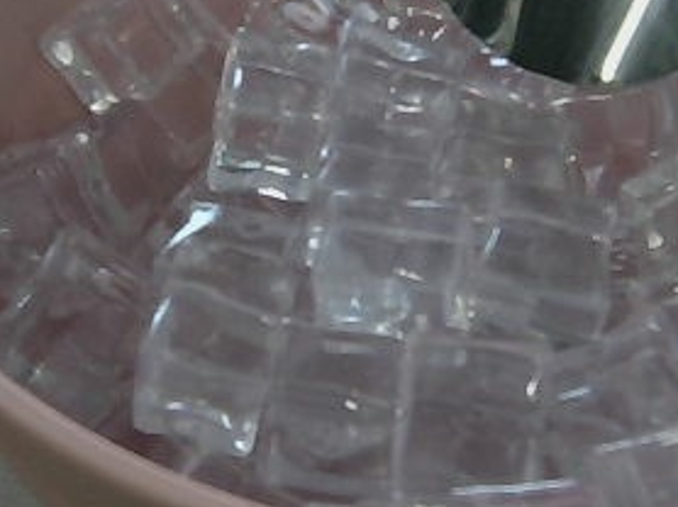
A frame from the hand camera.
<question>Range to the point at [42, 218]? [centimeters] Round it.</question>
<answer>21 centimeters</answer>
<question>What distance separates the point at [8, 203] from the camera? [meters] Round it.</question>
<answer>0.20 meters</answer>
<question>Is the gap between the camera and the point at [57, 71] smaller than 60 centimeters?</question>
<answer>yes</answer>
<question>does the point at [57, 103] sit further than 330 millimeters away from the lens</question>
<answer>no</answer>
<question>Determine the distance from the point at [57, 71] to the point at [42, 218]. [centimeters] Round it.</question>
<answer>4 centimeters</answer>
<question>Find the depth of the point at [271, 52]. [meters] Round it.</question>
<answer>0.23 meters</answer>
